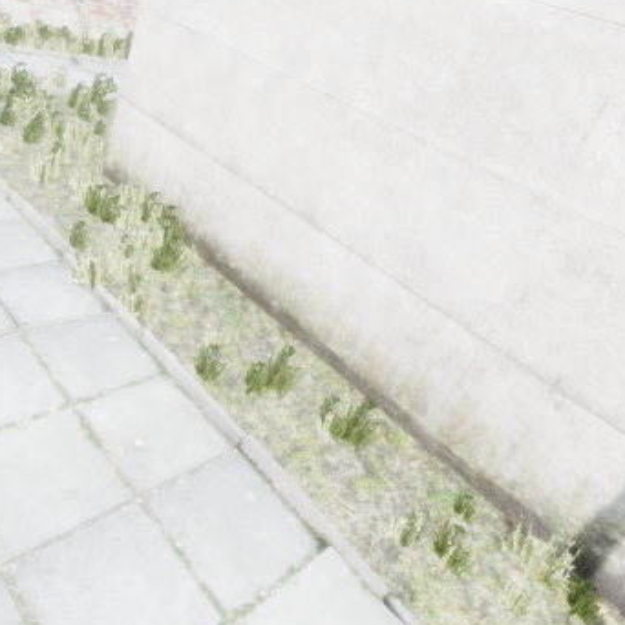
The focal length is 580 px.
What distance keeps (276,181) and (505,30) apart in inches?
109

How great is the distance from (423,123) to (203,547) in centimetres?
395

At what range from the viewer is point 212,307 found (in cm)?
668

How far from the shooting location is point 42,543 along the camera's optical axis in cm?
373

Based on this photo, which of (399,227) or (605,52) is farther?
(399,227)

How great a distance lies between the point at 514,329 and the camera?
5.35m

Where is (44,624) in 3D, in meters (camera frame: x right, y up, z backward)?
(-1.53, -1.73, -3.39)

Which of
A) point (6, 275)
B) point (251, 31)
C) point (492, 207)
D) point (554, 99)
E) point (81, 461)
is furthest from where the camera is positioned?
point (251, 31)

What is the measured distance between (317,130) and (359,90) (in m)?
0.63

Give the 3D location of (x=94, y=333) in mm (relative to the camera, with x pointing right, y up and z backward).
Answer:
(-2136, -193, -5513)

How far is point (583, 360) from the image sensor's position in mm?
5084

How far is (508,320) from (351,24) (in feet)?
10.3

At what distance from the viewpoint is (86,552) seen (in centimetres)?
382

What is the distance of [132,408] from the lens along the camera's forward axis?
4948mm

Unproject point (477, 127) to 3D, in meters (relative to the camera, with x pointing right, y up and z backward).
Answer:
(1.39, 1.62, -5.12)

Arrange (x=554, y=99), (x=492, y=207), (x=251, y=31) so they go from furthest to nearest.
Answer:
(x=251, y=31) → (x=492, y=207) → (x=554, y=99)

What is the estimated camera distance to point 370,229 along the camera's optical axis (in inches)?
235

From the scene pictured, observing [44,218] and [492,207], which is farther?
[44,218]

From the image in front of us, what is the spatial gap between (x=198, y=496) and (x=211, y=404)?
0.85 meters

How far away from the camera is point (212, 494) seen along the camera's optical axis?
4602 millimetres

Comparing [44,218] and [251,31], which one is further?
[44,218]

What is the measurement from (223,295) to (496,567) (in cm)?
374

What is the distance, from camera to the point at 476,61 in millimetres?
4992
